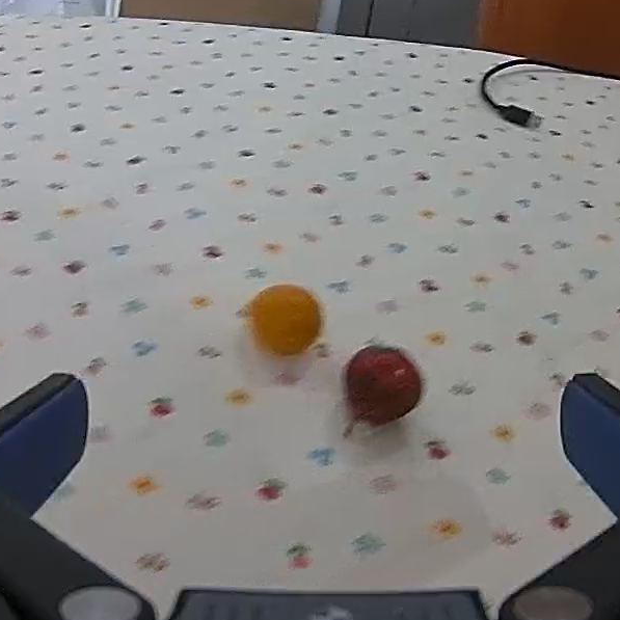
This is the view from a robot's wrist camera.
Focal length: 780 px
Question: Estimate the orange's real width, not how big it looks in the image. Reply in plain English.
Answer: The real-world width of the orange is close to 1.0 inches.

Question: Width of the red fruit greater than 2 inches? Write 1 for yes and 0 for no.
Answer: 0

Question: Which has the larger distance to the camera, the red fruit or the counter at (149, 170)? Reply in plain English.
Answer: For the red fruit versus the counter, the deeper object is the counter.

